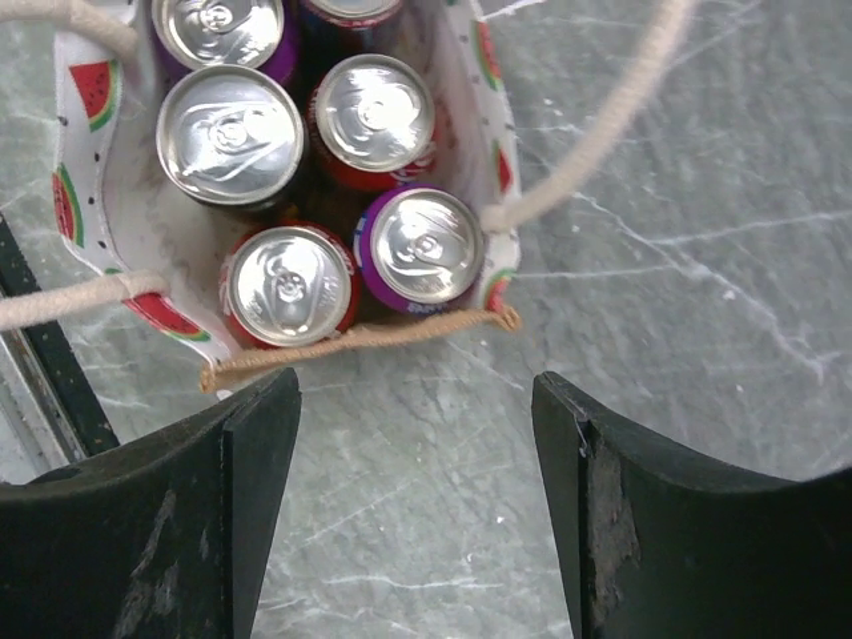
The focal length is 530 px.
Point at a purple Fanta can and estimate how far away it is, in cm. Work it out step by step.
Location: (418, 236)
Edge pixels: (361, 221), (476, 278)
Size in the image = sqrt((476 - 361)^2 + (278 - 221)^2) = 128 px
Actual size ≈ 6.1 cm
Distance from the camera = focal length * actual size / size in the image = 530 * 6.1 / 128 = 25.3 cm
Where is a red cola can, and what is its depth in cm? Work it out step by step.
Location: (288, 278)
Edge pixels: (222, 306), (354, 267)
Size in the image = sqrt((354 - 222)^2 + (306 - 267)^2) = 138 px
Actual size ≈ 6.1 cm
Distance from the camera = focal length * actual size / size in the image = 530 * 6.1 / 138 = 23.4 cm
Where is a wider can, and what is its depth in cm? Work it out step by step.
Location: (232, 140)
Edge pixels: (157, 123), (304, 150)
Size in the image = sqrt((304 - 157)^2 + (150 - 123)^2) = 149 px
Actual size ≈ 5.5 cm
Distance from the camera = focal length * actual size / size in the image = 530 * 5.5 / 149 = 19.6 cm
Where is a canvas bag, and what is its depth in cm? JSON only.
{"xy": [155, 246], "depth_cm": 23.1}
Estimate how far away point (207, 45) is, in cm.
22.8
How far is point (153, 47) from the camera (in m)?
0.225
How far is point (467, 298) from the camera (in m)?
0.260
